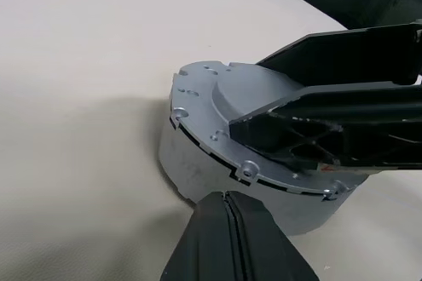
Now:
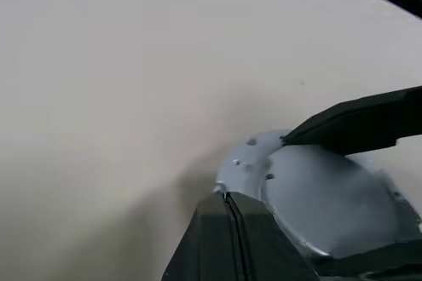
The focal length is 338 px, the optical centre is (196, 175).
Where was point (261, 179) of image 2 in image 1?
[212, 87]
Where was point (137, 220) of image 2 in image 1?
[99, 105]
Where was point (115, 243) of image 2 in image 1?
[71, 107]
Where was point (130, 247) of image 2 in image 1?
[81, 115]
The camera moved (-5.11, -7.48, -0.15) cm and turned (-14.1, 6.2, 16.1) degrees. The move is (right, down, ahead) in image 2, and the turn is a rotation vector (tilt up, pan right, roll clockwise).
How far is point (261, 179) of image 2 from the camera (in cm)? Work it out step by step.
Same point in image 1: (212, 87)
Lens distortion: small
Without the rotation = (212, 87) rotated by (14.1, -6.2, -16.1) degrees = (135, -5)
Disparity in y = -5 - 179 = -184 px
Pixels from centre = -5 - 175 = -180 px
Depth = (focal length * move down - pixels from centre * move ahead) / disparity = (338 * (-7.48) - (-180) * (-0.15)) / (-184) = (-2528.24 - 27) / (-184) = -2555.24 / (-184) = 13.9 cm
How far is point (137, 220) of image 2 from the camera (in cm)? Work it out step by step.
Same point in image 1: (99, 105)
Lens distortion: small
Without the rotation = (99, 105) rotated by (14.1, -6.2, -16.1) degrees = (19, 48)
Disparity in y = 48 - 220 = -172 px
Pixels from centre = 48 - 175 = -127 px
Depth = (focal length * move down - pixels from centre * move ahead) / disparity = (338 * (-7.48) - (-127) * (-0.15)) / (-172) = (-2528.24 - 19.05) / (-172) = -2547.29 / (-172) = 14.8 cm
